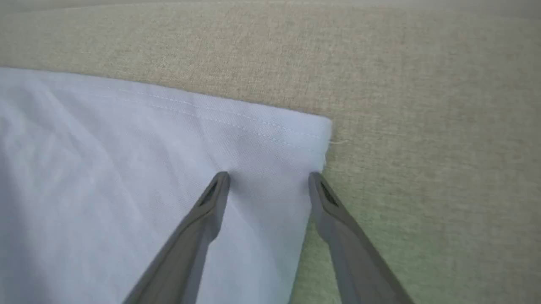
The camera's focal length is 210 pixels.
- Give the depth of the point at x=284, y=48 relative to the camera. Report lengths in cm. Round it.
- 15 cm
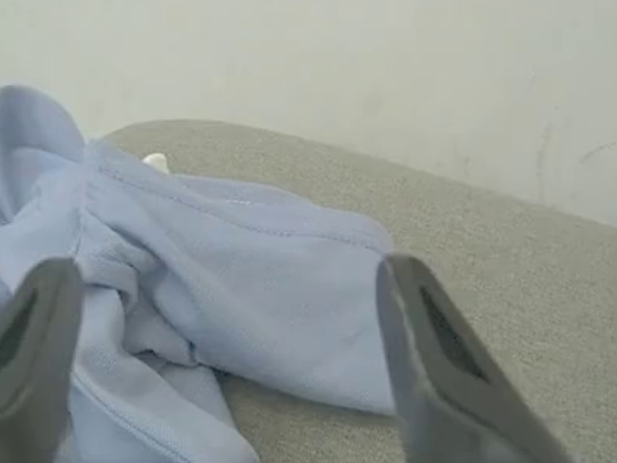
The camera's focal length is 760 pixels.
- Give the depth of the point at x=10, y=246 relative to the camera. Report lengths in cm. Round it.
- 31 cm
